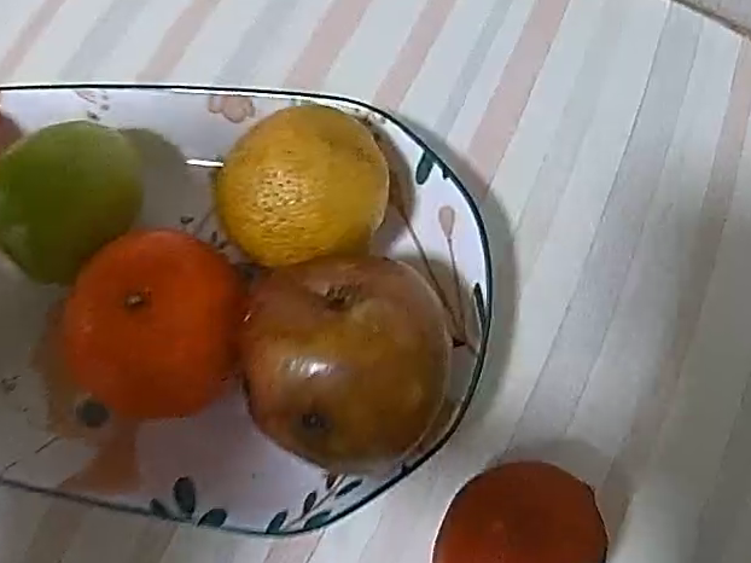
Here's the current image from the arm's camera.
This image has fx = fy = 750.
[request] Suppose the picture is mirrored top-to-bottom. Is the red-orange tangerine seen at x=520, y=546 then to the right or left of the brown apple seen at x=348, y=357?
[reply] right
[request] If a vertical line is drawn on the image halfway between the yellow citrus seen at x=303, y=184 and the red-orange tangerine seen at x=520, y=546, is the red-orange tangerine seen at x=520, y=546 to its right or left?
[reply] right
